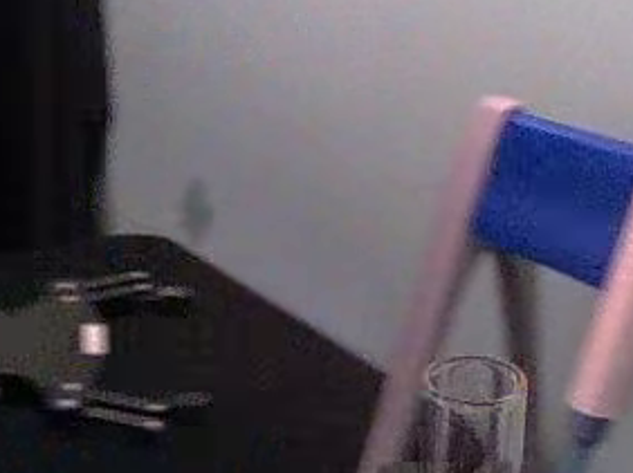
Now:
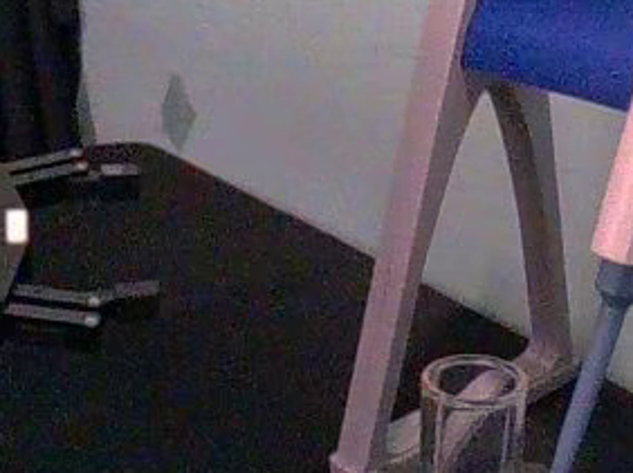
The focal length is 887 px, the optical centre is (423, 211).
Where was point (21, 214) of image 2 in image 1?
[97, 328]
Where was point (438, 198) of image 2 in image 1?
[444, 338]
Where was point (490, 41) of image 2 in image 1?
[496, 217]
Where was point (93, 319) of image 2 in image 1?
[152, 423]
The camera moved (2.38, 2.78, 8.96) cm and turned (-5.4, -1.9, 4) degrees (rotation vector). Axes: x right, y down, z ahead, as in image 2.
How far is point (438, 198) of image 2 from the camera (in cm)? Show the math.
Same point in image 1: (444, 338)
Lens distortion: small
Without the rotation = (444, 338) rotated by (5.4, 1.9, -4) degrees = (479, 251)
Parallax in y = 251 - 198 = 53 px
Pixels from centre = 251 - 211 = 40 px
Depth = (focal length * move down - pixels from centre * move ahead) / parallax = (887 * 2.78 - 40 * 8.96) / 53 = (2465.86 - 358.4) / 53 = 2107.46 / 53 = 39.8 cm
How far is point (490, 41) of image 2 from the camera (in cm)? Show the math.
Same point in image 1: (496, 217)
Lens distortion: small
Without the rotation = (496, 217) rotated by (5.4, 1.9, -4) degrees = (523, 127)
Parallax in y = 127 - 41 = 86 px
Pixels from centre = 127 - 211 = -84 px
Depth = (focal length * move down - pixels from centre * move ahead) / parallax = (887 * 2.78 - (-84) * 8.96) / 86 = (2465.86 - (-752.64)) / 86 = 3218.5 / 86 = 37.4 cm
